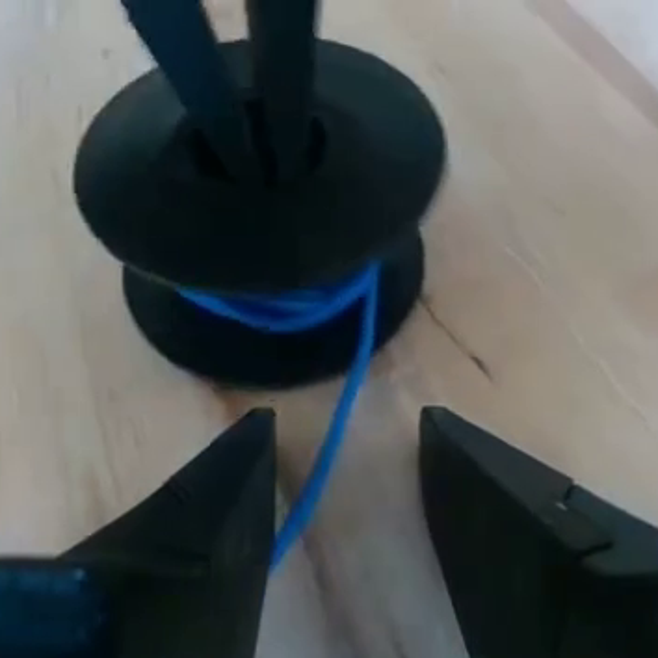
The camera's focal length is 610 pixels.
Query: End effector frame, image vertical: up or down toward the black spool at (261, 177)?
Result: Go up to aim at the black spool at (261, 177).
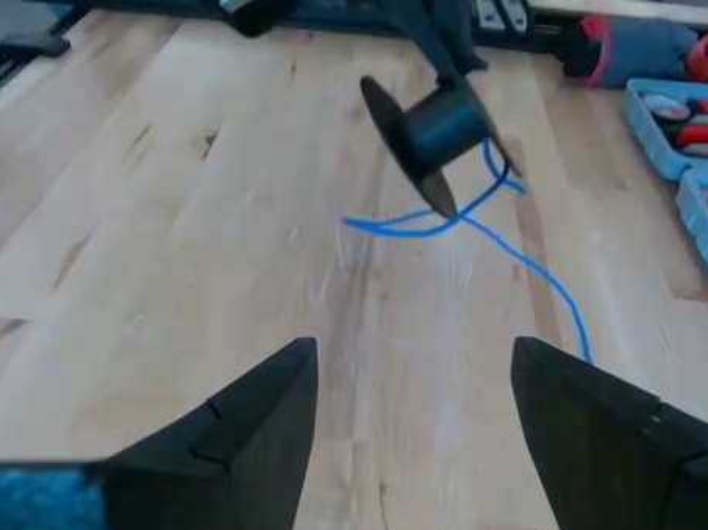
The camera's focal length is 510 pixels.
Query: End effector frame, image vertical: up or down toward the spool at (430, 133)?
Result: Go up to aim at the spool at (430, 133).
